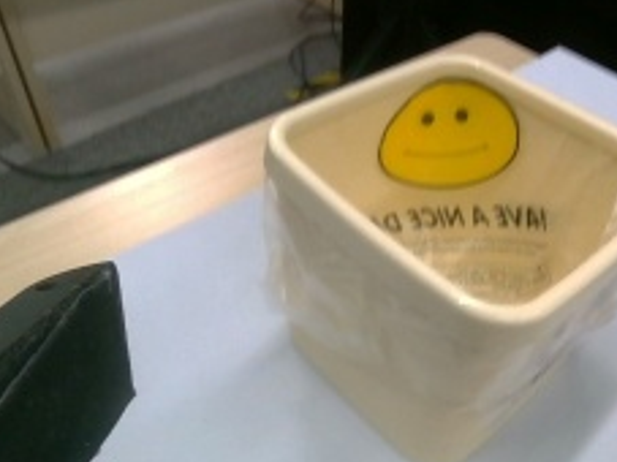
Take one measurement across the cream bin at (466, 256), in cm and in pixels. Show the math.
Physical size ≈ 20.6 cm
Edge pixels: (304, 355), (562, 97)
Size in the image = sqrt((562 - 304)^2 + (355 - 97)^2) = 365 px
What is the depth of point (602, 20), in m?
1.19
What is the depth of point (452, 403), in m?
0.25
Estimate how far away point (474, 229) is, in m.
0.39
